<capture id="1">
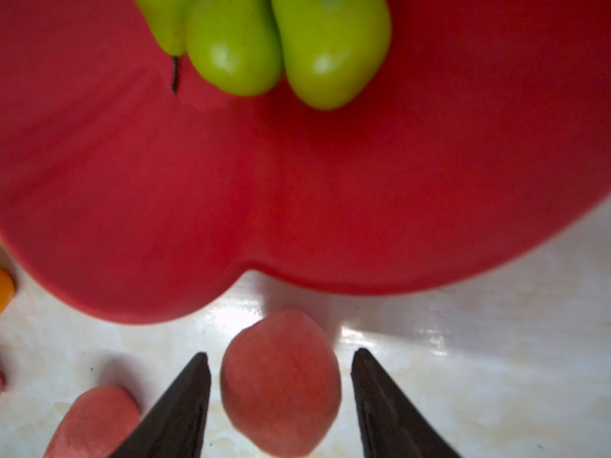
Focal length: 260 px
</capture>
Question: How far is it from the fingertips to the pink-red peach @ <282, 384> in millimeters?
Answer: roughly 15 mm

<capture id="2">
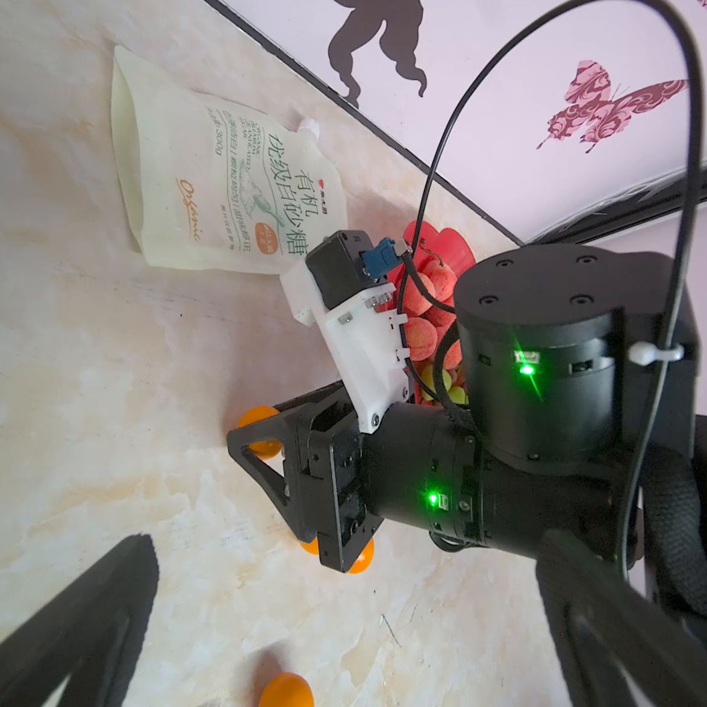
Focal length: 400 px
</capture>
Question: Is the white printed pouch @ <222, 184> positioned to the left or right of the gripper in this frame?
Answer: left

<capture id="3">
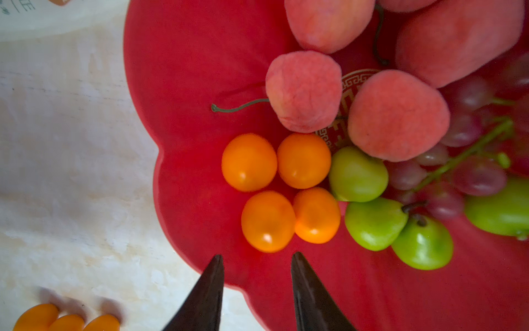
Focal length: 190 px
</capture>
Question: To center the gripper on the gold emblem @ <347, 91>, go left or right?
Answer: right

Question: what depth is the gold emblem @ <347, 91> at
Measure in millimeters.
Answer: roughly 117 mm

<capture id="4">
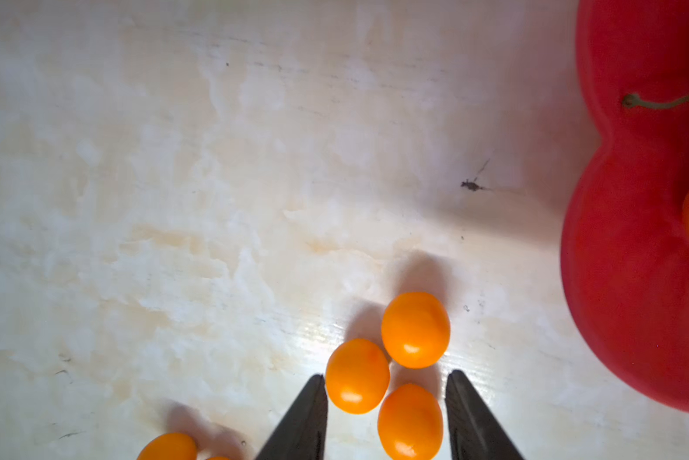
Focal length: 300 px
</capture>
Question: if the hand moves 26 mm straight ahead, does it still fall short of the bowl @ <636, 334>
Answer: no

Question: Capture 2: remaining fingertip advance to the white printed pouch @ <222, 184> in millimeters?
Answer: roughly 244 mm

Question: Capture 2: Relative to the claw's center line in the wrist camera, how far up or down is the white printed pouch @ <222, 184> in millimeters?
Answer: 43 mm up

